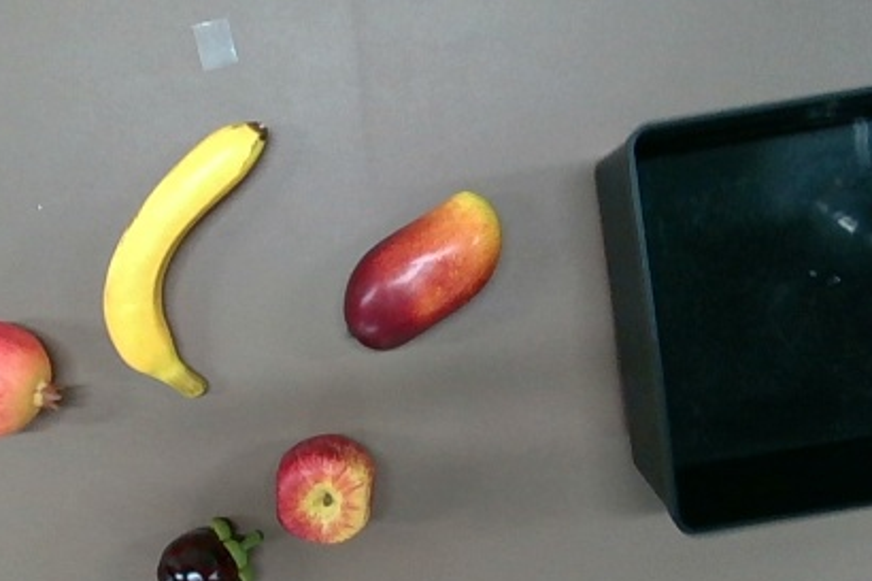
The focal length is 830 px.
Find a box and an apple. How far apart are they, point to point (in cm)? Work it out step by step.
Box: at (636, 339), depth: about 51.3 cm
Apple: at (326, 486), depth: about 53.3 cm
Offset across the image: about 21.5 cm
Depth offset = 53.3 - 51.3 = 2.0 cm
Straight-line distance = sqrt(offset across the image^2 + depth offset^2) = sqrt(21.5^2 + 2.0^2) = 21.6 cm
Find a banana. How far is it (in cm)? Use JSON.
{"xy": [141, 264], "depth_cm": 53.1}
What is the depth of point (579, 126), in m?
0.55
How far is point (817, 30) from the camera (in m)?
0.53
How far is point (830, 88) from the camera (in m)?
0.54
